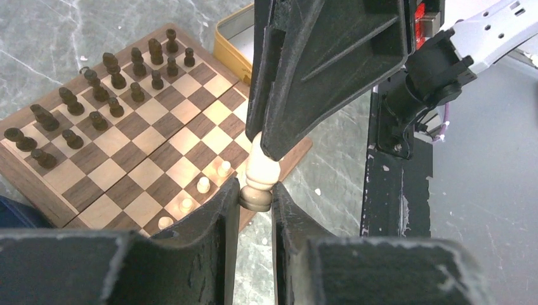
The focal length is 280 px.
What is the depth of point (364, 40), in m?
0.117
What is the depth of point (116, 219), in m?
0.298
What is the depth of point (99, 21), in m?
0.417
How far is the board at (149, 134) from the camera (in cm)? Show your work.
Actual span ~ 28.5 cm
Endpoints: (34, 203), (239, 82)
Apparent span = sqrt((239 - 34)**2 + (203 - 82)**2) = 238 px
Depth = focal length * actual span / apparent span = 280 * 28.5 / 238 = 33.5 cm
